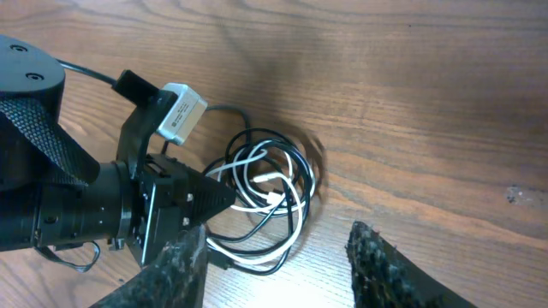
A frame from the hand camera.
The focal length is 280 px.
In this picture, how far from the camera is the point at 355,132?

28.6 centimetres

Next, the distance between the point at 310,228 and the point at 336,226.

2.6 centimetres

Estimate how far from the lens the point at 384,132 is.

27.4 centimetres

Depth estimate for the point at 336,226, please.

27.4 centimetres

